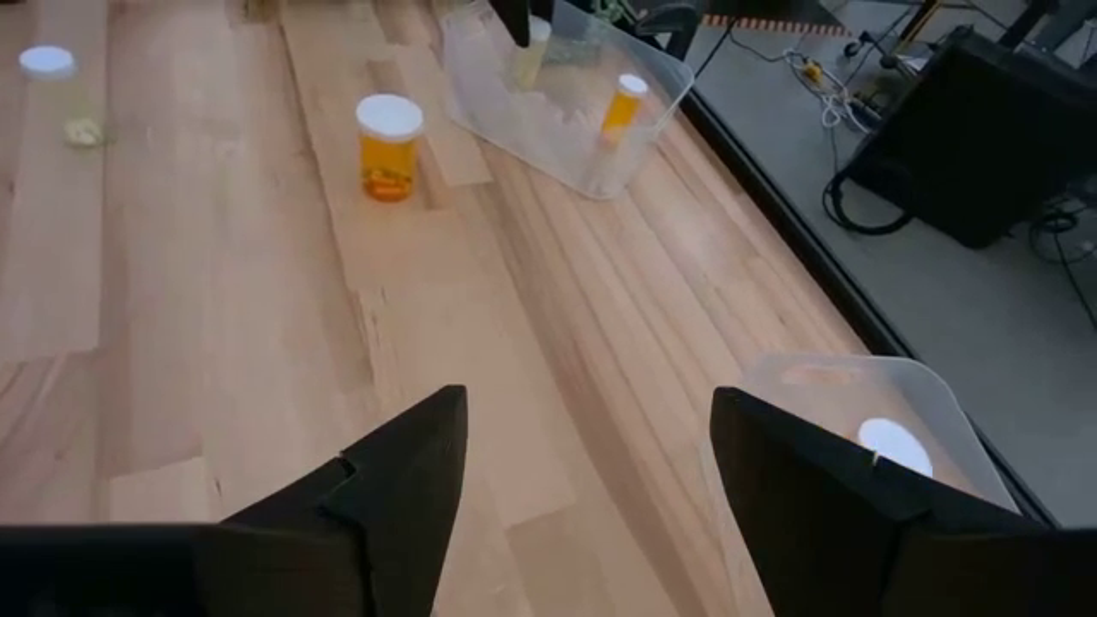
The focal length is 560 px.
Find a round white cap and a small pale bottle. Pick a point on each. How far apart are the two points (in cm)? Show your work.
Round white cap: at (389, 117), depth ≈ 38.2 cm
Small pale bottle: at (47, 62), depth ≈ 39.6 cm
Gap across the image ≈ 25.4 cm
Depth gap = 39.6 − 38.2 = 1.4 cm
Straight-line distance = √(gap across the image² + depth gap²) = √(25.4² + 1.4²) = 25.4 cm
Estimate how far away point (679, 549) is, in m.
0.321
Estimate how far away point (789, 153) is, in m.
2.201
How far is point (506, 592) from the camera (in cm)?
28.5
